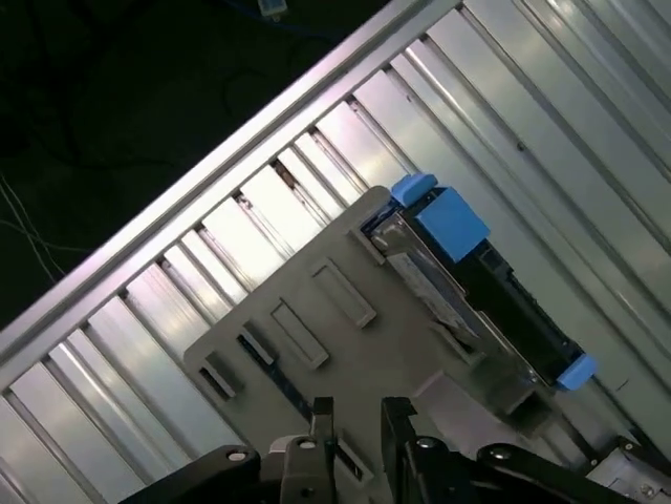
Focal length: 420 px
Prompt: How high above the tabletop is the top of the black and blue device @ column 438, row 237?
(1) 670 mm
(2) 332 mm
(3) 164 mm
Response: 3

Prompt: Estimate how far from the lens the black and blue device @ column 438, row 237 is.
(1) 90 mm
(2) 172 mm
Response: 2

